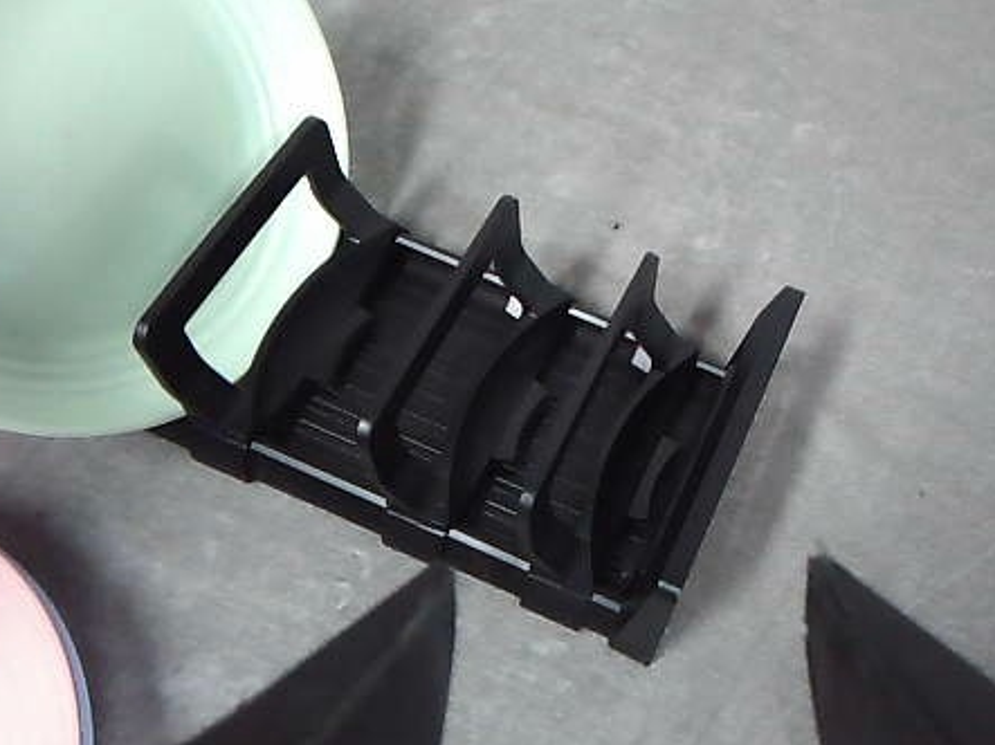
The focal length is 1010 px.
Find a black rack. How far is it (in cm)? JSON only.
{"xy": [627, 434], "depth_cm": 37.0}
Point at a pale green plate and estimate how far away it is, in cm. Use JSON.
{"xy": [113, 50], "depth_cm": 35.5}
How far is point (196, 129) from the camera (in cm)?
38.3
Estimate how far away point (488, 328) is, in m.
0.403
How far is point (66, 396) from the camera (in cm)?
32.9
